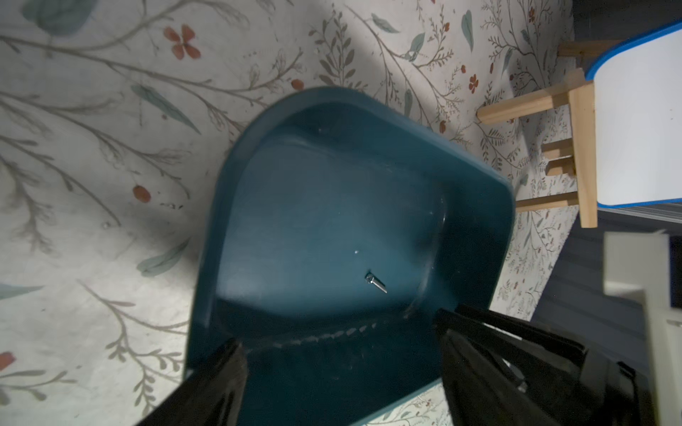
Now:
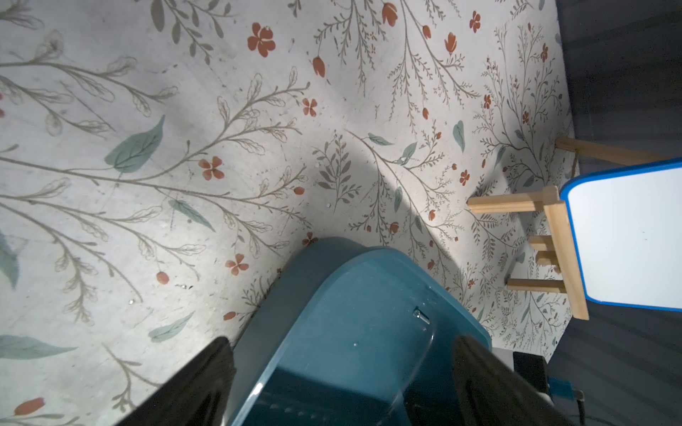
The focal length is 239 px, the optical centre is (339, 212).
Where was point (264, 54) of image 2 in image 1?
out of view
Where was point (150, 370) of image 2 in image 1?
[147, 310]
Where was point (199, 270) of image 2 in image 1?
[188, 185]
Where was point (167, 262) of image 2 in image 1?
[143, 173]
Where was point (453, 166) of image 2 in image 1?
[462, 68]
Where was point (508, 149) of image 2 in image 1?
[515, 53]
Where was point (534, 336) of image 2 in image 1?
[534, 261]
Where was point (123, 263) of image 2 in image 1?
[83, 172]
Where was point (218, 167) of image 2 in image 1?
[191, 42]
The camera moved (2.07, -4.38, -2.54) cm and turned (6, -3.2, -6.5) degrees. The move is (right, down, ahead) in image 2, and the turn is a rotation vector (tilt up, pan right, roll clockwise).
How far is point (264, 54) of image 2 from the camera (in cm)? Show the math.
Same point in image 1: out of view, so can't triangulate
Depth ~ 14.9 cm
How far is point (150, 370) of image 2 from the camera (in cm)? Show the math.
Same point in image 1: (147, 310)
Lens distortion: small, but non-square pixels can throw off triangulation
Depth ~ 15.2 cm
